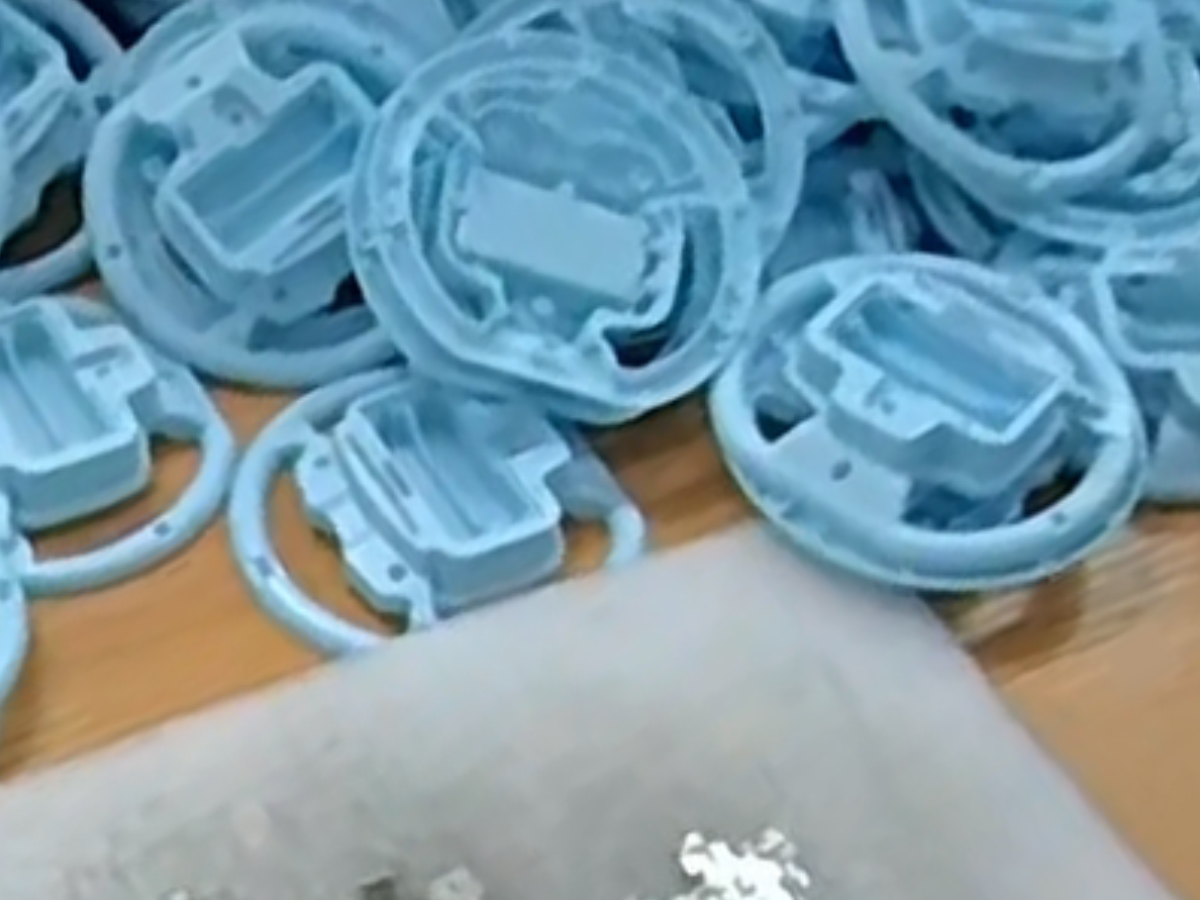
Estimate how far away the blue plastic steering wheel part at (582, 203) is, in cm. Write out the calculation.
Edge pixels: (347, 227), (759, 227)
True span ≈ 10.9 cm
Span in the image = 759 − 347 = 412 px
Focal length ≈ 2110 px
Depth = focal length × true span / span in the image = 2110 × 10.9 / 412 = 55.8 cm
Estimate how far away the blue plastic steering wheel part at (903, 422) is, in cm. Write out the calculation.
Edge pixels: (713, 422), (1144, 425)
True span ≈ 11.2 cm
Span in the image = √((1144 − 713)² + (425 − 422)²) = 431 px
Depth = focal length × true span / span in the image = 2110 × 11.2 / 431 = 54.8 cm
